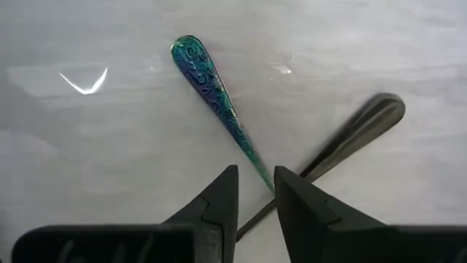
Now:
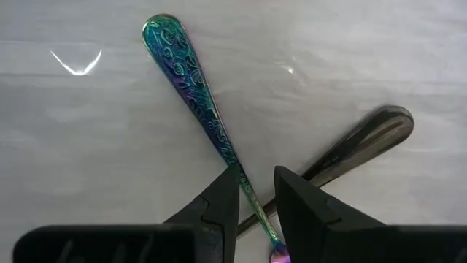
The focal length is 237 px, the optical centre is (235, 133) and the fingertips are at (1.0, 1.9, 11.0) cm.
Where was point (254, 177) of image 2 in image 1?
[270, 164]
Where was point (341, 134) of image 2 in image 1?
[343, 123]
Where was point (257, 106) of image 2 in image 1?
[270, 104]
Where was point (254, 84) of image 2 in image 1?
[265, 86]
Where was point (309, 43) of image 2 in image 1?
[308, 47]
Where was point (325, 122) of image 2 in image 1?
[327, 113]
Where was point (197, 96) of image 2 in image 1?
[218, 99]
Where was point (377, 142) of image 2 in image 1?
[375, 127]
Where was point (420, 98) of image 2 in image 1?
[409, 85]
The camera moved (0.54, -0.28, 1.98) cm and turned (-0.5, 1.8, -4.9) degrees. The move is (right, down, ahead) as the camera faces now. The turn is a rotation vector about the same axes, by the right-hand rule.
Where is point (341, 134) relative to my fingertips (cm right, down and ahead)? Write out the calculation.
In image 1: (343, 123)
Lens distortion: small
Corrected for the turn = (343, 123) rotated by (0.5, -1.8, 4.9) degrees = (335, 130)
Shift in x = 335 - 341 = -6 px, too small to triangulate
Depth ≈ 10.9 cm
Right of the camera = (x - centre x) * depth / focal length = (341 - 235) * 10.9 / 237 = 4.9 cm
Down from the camera = (y - centre y) * depth / focal length = (134 - 133) * 10.9 / 237 = 0.0 cm
From the fingertips = (right, down, depth) - fingertips = (4.9, 0.0, 10.9) - (1.0, 1.9, 11.0) = (3.9, -1.9, -0.1) cm
Between the fingers? maybe
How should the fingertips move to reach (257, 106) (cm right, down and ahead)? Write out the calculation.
In image 1: (270, 104)
Lens distortion: small
Corrected for the turn = (270, 104) rotated by (0.5, -1.8, 4.9) degrees = (265, 105)
Shift in x = 265 - 257 = 8 px, too small to triangulate
Depth ≈ 10.4 cm
Right of the camera = (x - centre x) * depth / focal length = (257 - 235) * 10.4 / 237 = 1.0 cm
Down from the camera = (y - centre y) * depth / focal length = (106 - 133) * 10.4 / 237 = -1.2 cm
From the fingertips = (right, down, depth) - fingertips = (1.0, -1.2, 10.4) - (1.0, 1.9, 11.0) = (0.0, -3.1, -0.6) cm
Between the fingers? no
